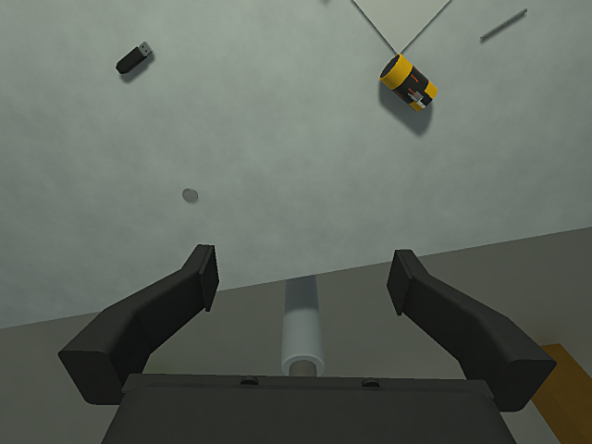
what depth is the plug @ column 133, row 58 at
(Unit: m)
0.344
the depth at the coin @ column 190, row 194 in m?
0.439
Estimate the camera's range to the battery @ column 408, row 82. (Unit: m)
0.338
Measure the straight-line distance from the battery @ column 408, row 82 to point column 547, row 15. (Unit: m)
0.171
